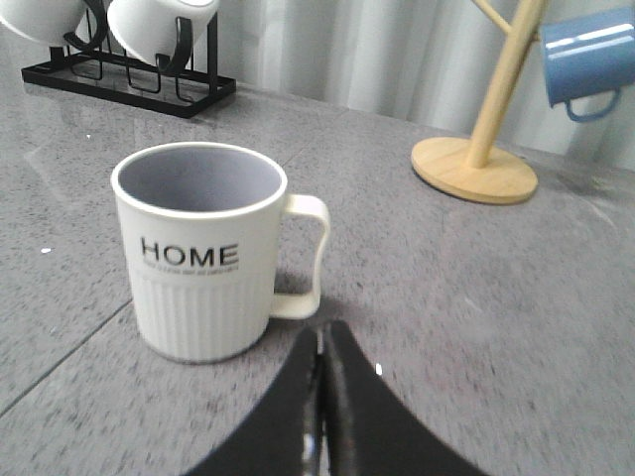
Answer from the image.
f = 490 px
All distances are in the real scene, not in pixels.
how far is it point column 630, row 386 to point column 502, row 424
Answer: 9.2 centimeters.
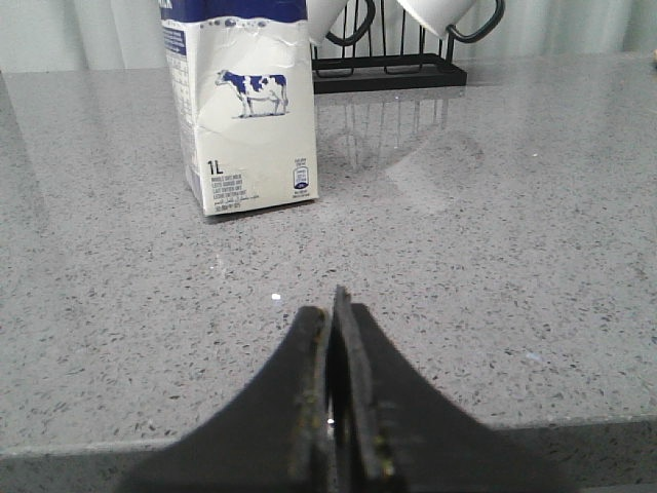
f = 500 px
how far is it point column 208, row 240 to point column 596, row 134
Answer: 34.2 centimeters.
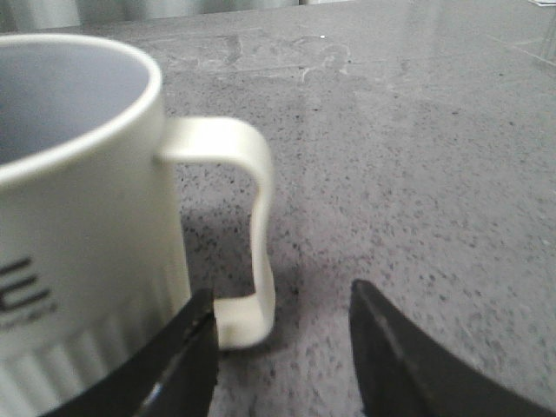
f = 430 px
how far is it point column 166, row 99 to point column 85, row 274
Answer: 25.0 centimeters.
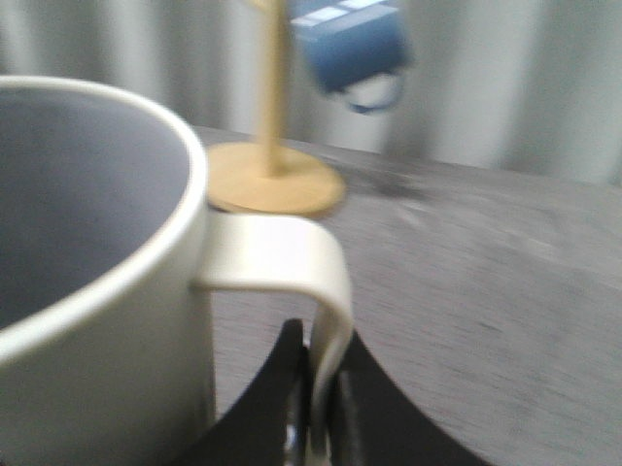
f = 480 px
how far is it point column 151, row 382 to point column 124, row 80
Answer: 52.7 centimeters.
